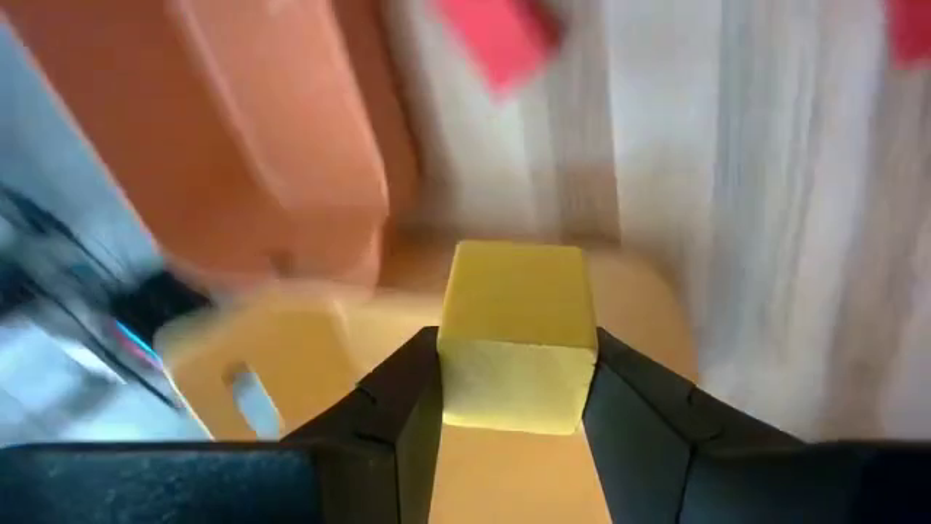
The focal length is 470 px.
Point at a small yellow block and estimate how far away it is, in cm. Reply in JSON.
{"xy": [515, 342], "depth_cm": 8.5}
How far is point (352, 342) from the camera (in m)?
0.376
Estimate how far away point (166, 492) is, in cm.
3.6
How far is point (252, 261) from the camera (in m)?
0.272
